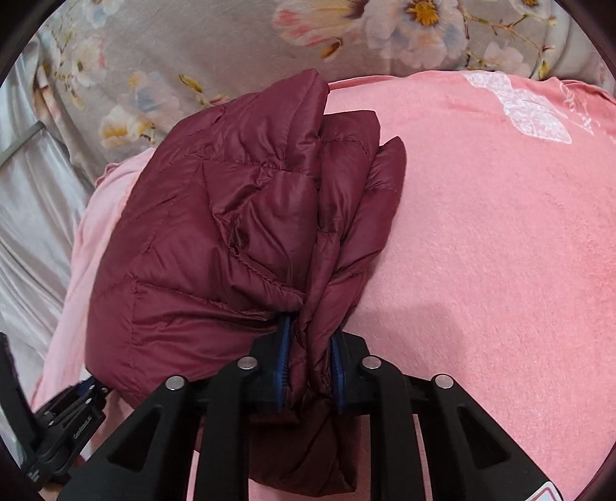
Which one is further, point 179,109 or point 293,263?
point 179,109

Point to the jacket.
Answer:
(216, 239)

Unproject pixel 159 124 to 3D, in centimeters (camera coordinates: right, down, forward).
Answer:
(-37.2, -33.2, 43.8)

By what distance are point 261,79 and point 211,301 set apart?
453mm

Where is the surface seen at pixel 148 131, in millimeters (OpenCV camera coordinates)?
(-412, -325, 445)

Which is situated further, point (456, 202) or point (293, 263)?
point (456, 202)

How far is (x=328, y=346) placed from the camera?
97 mm

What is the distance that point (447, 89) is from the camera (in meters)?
0.257

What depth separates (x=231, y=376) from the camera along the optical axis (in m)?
0.066

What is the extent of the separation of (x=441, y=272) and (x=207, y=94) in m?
0.528

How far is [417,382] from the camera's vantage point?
0.068 metres

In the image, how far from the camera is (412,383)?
0.069m

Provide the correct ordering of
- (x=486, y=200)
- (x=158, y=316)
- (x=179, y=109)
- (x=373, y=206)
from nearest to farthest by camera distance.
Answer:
(x=158, y=316) → (x=373, y=206) → (x=486, y=200) → (x=179, y=109)

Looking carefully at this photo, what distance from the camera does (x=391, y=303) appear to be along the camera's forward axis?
13.0 cm

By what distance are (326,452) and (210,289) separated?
0.312ft

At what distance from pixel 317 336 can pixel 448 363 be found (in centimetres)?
6.9

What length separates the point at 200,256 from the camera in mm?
94

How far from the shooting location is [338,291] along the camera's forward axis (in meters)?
0.103
